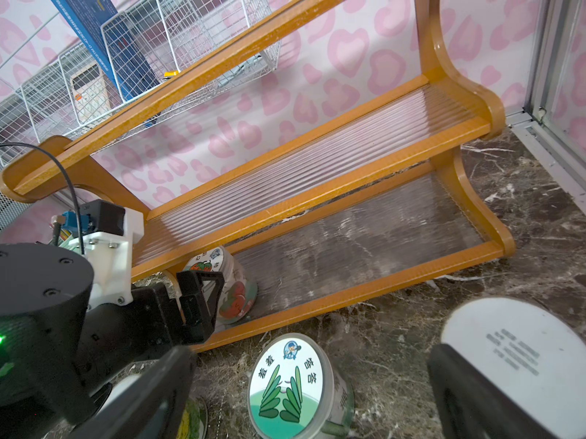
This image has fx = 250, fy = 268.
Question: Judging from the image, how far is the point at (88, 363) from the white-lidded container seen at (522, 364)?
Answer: About 29.3 centimeters apart.

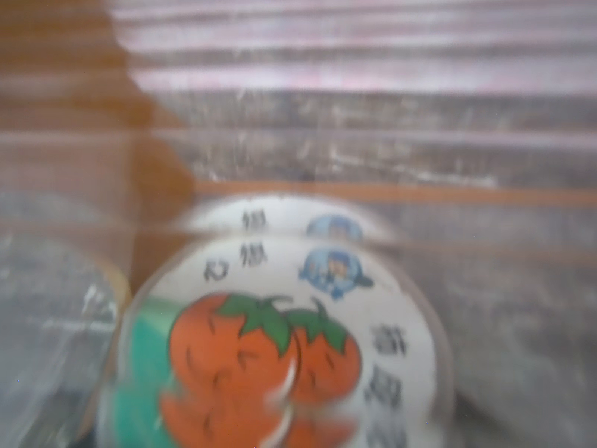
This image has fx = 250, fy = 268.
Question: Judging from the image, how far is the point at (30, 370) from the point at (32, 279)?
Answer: About 6.1 centimeters apart.

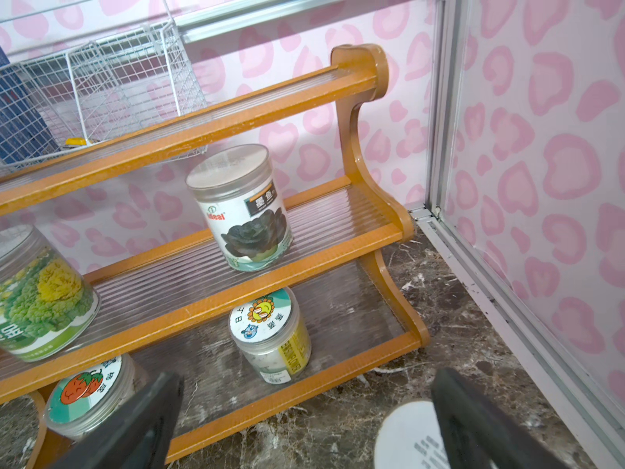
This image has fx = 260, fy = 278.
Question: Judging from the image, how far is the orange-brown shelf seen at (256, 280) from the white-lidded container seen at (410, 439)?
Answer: About 18.0 centimeters apart.

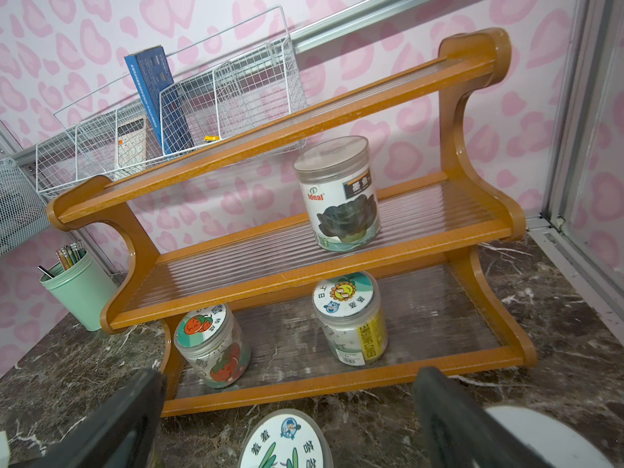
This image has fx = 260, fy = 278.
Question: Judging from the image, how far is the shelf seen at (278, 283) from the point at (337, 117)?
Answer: About 17.3 centimeters apart.

